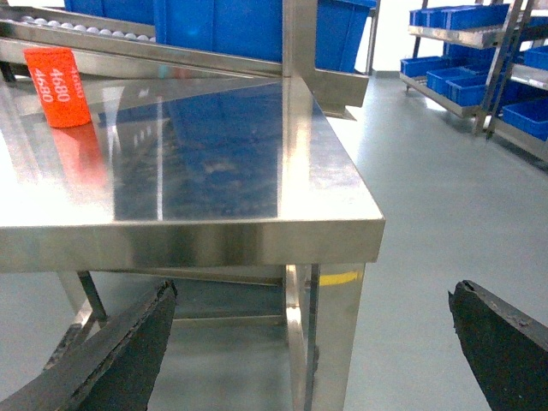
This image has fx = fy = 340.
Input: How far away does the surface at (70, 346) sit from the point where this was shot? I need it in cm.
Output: Maybe 85.2 cm.
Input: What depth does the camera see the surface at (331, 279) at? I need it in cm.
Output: About 27.3 cm.
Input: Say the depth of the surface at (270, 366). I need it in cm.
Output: About 103.6 cm from the camera.
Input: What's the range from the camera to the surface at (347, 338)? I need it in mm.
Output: Roughly 307 mm from the viewpoint.
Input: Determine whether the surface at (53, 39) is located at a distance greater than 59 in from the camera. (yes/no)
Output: no
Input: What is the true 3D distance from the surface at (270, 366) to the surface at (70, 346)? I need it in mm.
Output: My estimate is 543 mm.
